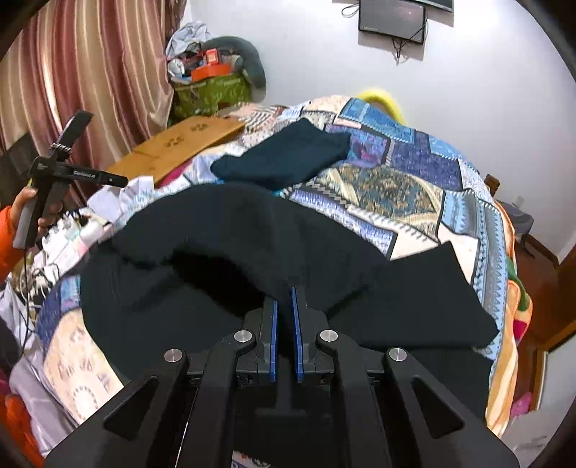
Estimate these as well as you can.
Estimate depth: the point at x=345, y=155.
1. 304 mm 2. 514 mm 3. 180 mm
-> 2
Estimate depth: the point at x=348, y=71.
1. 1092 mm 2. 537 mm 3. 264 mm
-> 1
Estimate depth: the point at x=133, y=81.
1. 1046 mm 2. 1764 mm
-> 1
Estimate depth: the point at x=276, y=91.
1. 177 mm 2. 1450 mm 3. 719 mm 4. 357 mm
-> 2
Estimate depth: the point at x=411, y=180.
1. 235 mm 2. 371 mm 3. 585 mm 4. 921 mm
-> 2
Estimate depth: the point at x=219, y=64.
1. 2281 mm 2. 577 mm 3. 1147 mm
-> 3
